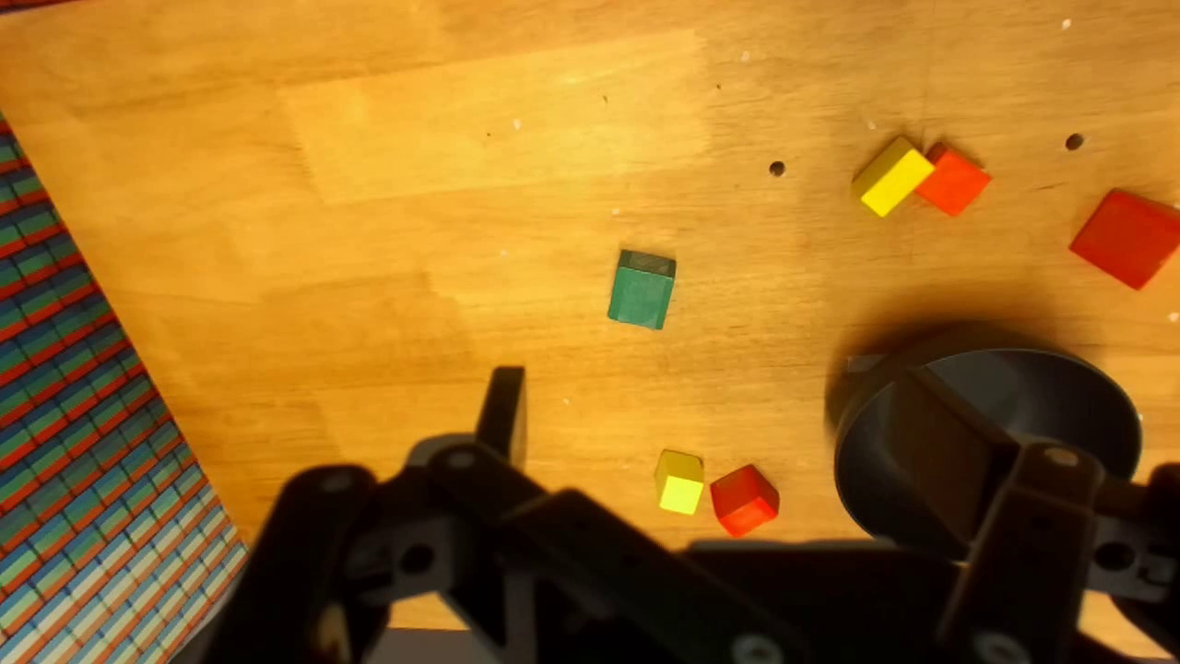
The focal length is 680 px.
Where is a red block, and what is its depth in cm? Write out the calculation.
Location: (743, 492)
Edge pixels: (716, 515), (770, 485)
Apparent span = sqrt((770 - 716)^2 + (515 - 485)^2) = 62 px
Actual span: about 4.7 cm
Depth = focal length * actual span / apparent span = 680 * 4.7 / 62 = 51.5 cm
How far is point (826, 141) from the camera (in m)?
0.395
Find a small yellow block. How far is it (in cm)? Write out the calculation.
Location: (899, 169)
Edge pixels: (873, 159), (908, 194)
Apparent span = sqrt((908 - 873)^2 + (194 - 159)^2) = 49 px
Actual span: about 2.7 cm
Depth = focal length * actual span / apparent span = 680 * 2.7 / 49 = 37.5 cm
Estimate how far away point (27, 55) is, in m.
0.444
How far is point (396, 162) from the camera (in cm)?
44.3
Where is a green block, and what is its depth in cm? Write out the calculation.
Location: (645, 275)
Edge pixels: (635, 324), (649, 254)
Apparent span = sqrt((649 - 635)^2 + (324 - 254)^2) = 71 px
Actual span: about 4.6 cm
Depth = focal length * actual span / apparent span = 680 * 4.6 / 71 = 44.1 cm
